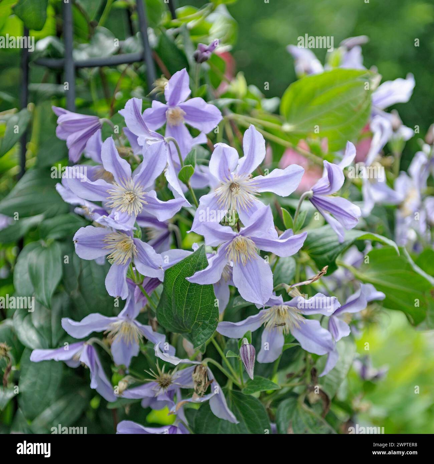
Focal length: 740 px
Does a 0.02 metres opening suffice to grasp the green leaf seen at <188, 300> across its width?
Answer:
No.
the light purple clematis flower seen at <127, 188>, width
Answer:
~0.076 metres.
